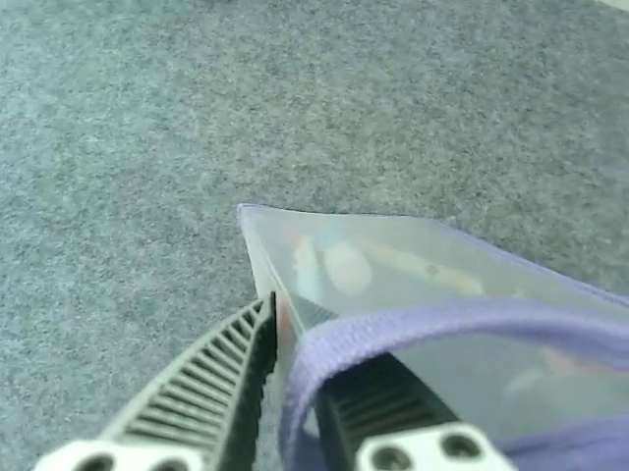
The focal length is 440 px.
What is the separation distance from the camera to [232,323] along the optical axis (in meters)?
0.12

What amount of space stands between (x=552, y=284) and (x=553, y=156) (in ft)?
0.32

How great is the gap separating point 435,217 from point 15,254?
0.27m

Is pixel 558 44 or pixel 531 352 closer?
pixel 531 352

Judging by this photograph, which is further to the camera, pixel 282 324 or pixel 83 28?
pixel 83 28

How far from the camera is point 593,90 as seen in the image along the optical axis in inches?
13.64

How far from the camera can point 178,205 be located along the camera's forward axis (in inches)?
11.52

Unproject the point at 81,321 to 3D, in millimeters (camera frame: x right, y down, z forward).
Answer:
(-139, 51, 267)

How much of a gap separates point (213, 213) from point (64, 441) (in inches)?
6.11

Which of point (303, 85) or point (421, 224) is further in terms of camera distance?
point (303, 85)

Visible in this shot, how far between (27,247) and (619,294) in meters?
0.38

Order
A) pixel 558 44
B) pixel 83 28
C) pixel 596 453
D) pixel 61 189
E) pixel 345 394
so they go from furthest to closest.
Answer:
pixel 558 44
pixel 83 28
pixel 61 189
pixel 596 453
pixel 345 394

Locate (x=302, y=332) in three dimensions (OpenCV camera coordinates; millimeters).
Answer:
(-3, 25, 113)

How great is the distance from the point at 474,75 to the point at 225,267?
0.778 feet

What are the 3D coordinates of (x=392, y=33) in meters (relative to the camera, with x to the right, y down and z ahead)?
(0.062, -0.157, 0.347)

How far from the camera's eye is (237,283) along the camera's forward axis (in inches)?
11.04

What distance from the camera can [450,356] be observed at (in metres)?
0.26

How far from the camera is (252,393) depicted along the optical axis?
100 millimetres

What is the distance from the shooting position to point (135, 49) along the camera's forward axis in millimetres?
324

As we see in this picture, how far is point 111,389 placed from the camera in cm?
25.7

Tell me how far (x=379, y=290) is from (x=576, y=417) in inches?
5.16

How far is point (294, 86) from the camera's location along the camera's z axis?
0.33 metres

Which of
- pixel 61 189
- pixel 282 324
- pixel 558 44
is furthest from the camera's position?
pixel 558 44
